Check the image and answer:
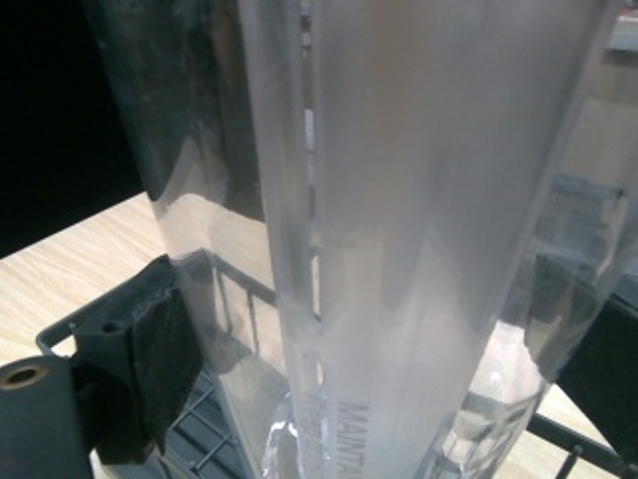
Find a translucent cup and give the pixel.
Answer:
[407, 200]

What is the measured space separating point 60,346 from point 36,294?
0.08 meters

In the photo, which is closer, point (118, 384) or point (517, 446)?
point (118, 384)

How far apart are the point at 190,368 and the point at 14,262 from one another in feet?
1.37

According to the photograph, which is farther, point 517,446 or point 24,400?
point 517,446

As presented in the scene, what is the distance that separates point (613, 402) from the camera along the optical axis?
73 mm

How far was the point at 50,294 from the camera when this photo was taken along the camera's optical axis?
0.37 meters

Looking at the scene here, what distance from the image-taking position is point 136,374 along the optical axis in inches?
2.63

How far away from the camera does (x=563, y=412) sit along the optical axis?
27.3cm

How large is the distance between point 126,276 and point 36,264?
0.09m

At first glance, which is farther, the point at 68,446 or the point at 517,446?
the point at 517,446

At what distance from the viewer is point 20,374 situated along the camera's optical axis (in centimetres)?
6.1

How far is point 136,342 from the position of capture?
0.07 m

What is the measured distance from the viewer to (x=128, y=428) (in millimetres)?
68

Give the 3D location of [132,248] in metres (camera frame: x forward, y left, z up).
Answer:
(0.423, 0.180, -0.009)

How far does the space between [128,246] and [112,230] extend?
0.123 feet

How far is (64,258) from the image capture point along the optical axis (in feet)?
1.36

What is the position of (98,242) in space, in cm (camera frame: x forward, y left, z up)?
(43.2, 21.7, -0.3)
